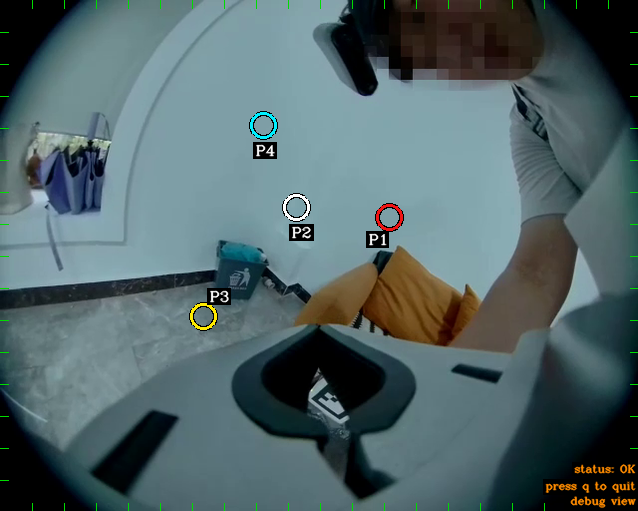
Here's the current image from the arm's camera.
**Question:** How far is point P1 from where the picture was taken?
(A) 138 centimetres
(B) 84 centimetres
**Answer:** B

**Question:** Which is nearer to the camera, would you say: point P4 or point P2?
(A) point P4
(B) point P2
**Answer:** A

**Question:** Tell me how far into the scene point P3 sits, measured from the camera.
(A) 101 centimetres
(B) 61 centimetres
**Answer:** B

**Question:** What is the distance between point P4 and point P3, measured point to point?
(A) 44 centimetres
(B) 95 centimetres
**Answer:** B

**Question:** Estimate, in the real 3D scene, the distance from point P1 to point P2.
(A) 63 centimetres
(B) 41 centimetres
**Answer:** A

